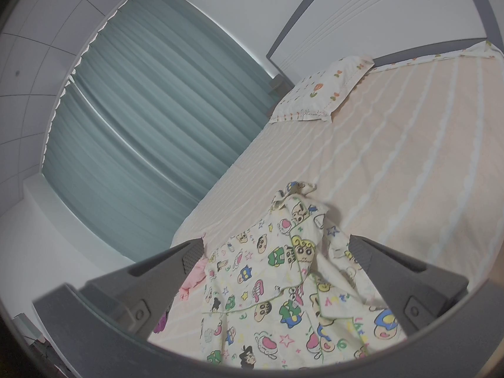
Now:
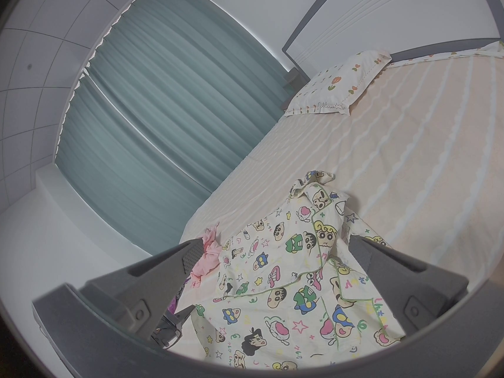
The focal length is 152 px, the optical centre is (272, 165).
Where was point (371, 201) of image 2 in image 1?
[352, 213]
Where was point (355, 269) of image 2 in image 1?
[337, 285]
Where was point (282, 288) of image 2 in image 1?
[267, 302]
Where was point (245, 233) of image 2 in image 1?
[229, 245]
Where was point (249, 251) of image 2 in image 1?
[234, 264]
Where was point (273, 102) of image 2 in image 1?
[258, 110]
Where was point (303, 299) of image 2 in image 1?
[289, 313]
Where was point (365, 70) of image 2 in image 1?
[347, 76]
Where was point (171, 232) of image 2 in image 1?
[160, 244]
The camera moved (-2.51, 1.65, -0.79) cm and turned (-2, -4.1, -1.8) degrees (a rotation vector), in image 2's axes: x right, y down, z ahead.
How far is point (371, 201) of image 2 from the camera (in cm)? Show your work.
Match in image 1: (352, 213)
Lens distortion: too large to triangulate
Estimated depth ≈ 25.8 cm
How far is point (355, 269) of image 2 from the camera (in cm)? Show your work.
Match in image 1: (337, 285)
Lens distortion: too large to triangulate
Estimated depth ≈ 18.0 cm
